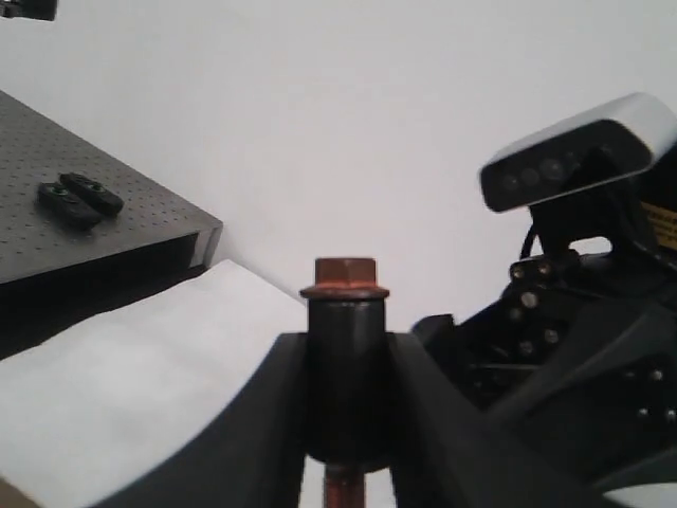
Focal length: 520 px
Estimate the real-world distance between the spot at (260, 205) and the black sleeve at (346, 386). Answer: 0.75 m
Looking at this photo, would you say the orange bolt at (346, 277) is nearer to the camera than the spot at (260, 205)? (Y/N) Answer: Y
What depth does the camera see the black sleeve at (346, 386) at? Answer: 0.10 m
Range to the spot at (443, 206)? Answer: 0.72 m
